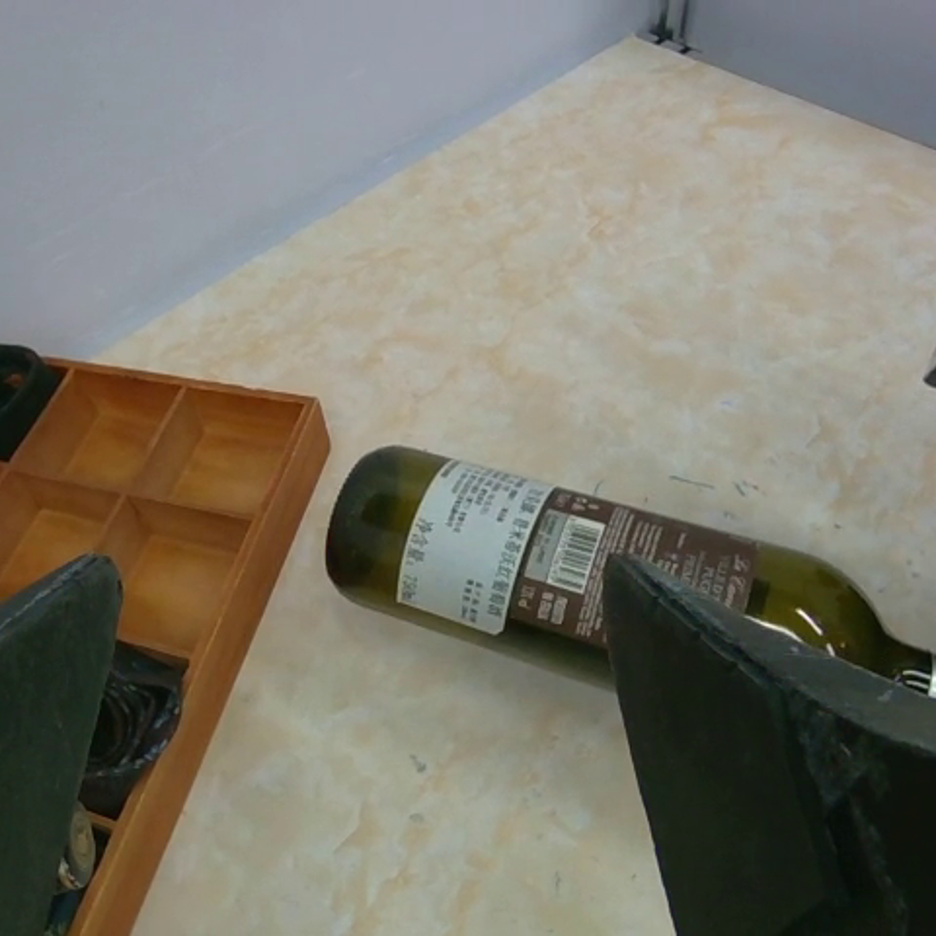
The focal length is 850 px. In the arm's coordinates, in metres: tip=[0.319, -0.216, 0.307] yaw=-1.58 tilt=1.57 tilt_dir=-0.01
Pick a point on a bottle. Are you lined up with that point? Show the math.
Bottle: at (550, 556)
Where the gripper would land if it went straight down: (474, 931)
Gap right in the picture ≈ 0.046 m
Gap up in the picture ≈ 0.096 m
Picture right, in the arm's axes = (cos(yaw), sin(yaw)) = (cos(-1.58), sin(-1.58)) = (-0.009, -1.000)
Picture up, in the arm's axes = (-sin(yaw), cos(yaw)) = (1.000, -0.009)
Move = gap right × picture right + gap up × picture up = 0.046 × (-0.009, -1.000) + 0.096 × (1.000, -0.009) = (0.096, -0.047) m
New position = tip + move = (0.319, -0.216) + (0.096, -0.047) = (0.415, -0.263) m
Length of the move = √(0.096² + (-0.047)²) = 0.107 m
Lined up (within 0.02 m)? 0.107 ≥ 0.02, so no
